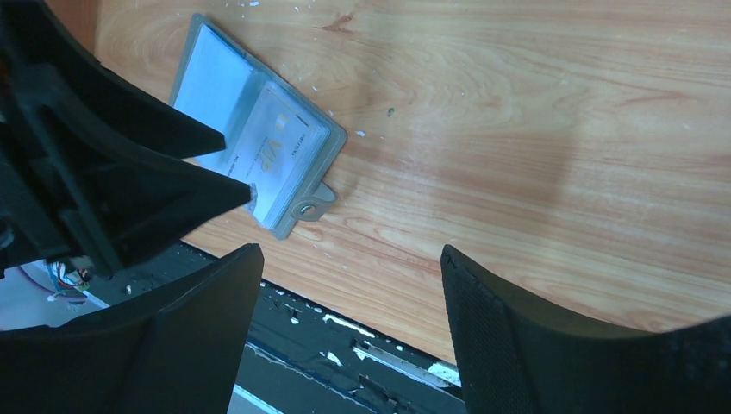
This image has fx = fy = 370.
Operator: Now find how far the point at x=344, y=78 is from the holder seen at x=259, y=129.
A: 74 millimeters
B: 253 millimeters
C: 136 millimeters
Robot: A
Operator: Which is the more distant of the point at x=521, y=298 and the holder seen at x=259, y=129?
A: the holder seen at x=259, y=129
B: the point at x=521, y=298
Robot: A
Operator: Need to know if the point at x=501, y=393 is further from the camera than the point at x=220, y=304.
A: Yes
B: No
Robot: B
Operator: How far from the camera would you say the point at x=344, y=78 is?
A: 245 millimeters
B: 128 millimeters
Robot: A
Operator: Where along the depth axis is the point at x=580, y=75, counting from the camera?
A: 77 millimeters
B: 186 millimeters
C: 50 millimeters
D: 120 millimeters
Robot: B
